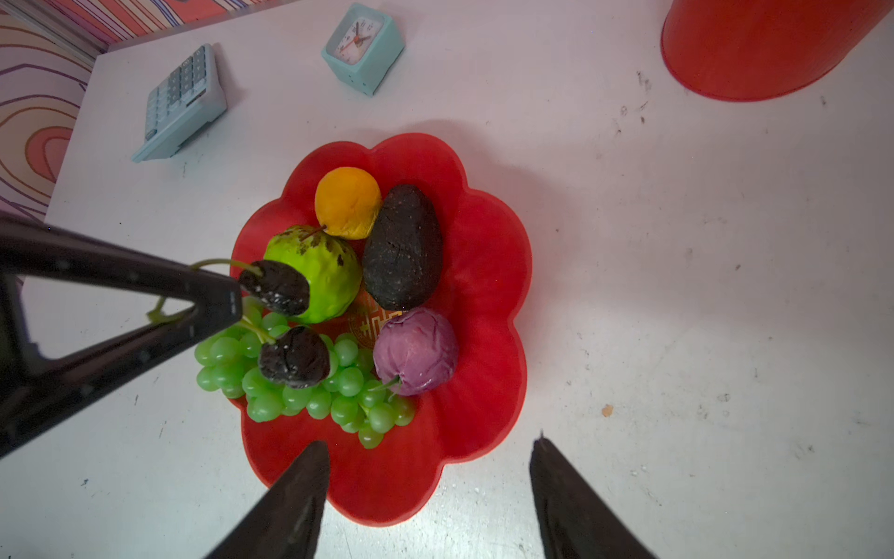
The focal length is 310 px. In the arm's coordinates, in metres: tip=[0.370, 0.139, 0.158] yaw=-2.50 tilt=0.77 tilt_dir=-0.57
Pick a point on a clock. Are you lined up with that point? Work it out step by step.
Clock: at (360, 36)
Going straight down, the gripper lands at: (485, 407)
Offset right in the image ~ -0.102 m
Offset up in the image ~ 0.306 m
Image right, in the arm's axes = (cos(yaw), sin(yaw)) = (cos(-2.50), sin(-2.50)) = (-0.801, -0.598)
Image up, in the arm's axes = (-sin(yaw), cos(yaw)) = (0.598, -0.801)
Move = offset right * image right + offset up * image up = -0.102 * (-0.801, -0.598) + 0.306 * (0.598, -0.801) = (0.265, -0.184) m
Target = tip + move = (0.370, 0.139) + (0.265, -0.184) = (0.635, -0.045) m
Distance to move = sqrt(0.265**2 + (-0.184)**2) = 0.323 m
Lined up (within 0.02 m)? 0.323 >= 0.02, so no
